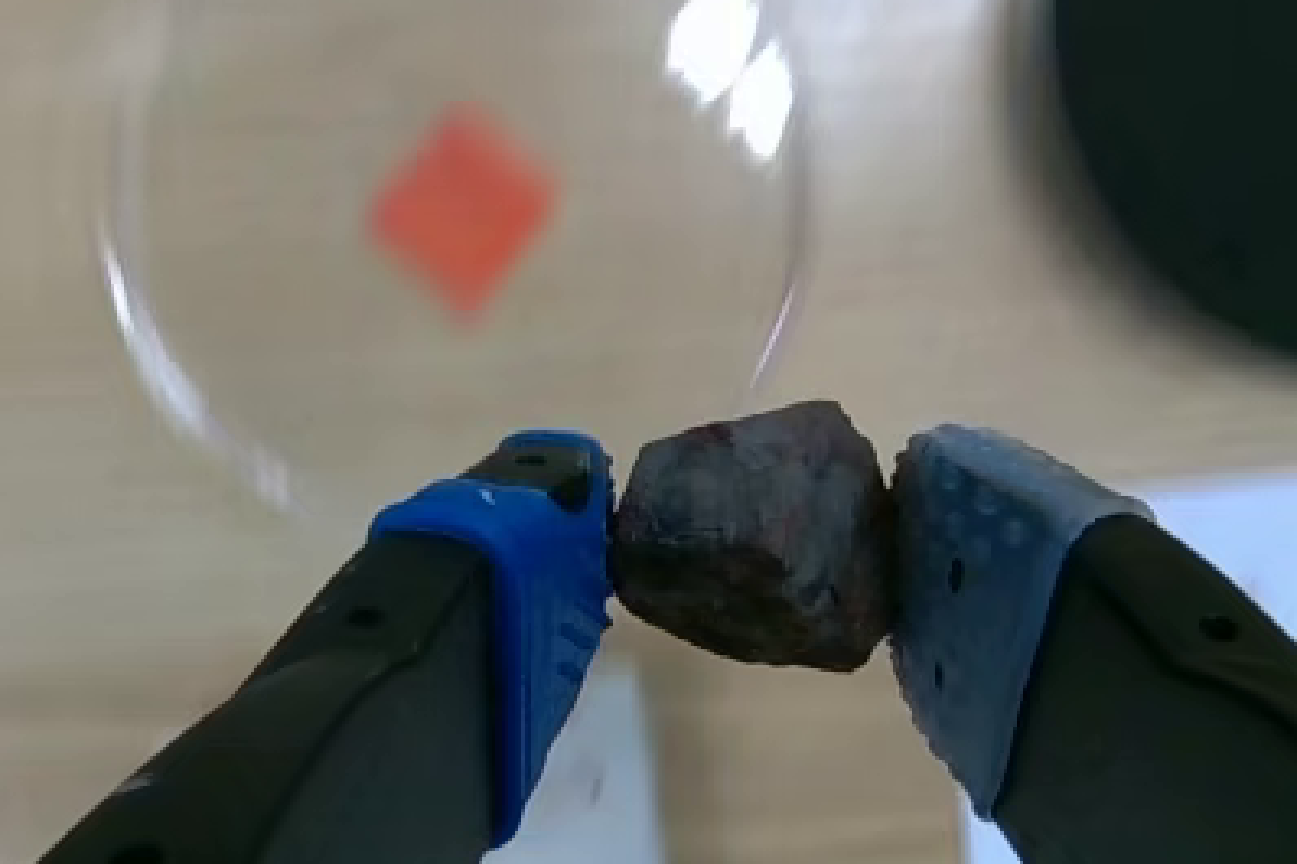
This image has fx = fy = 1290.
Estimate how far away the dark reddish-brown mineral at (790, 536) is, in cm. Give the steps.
Physical size: about 2.7 cm
Edge pixels: (614, 536), (891, 536)
Size in pixels = 891 - 614 = 277 px
Distance = focal length * physical size / size in pixels = 1290 * 2.7 / 277 = 12.6 cm
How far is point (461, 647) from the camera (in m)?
0.10
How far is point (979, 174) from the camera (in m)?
0.17
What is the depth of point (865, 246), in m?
0.17
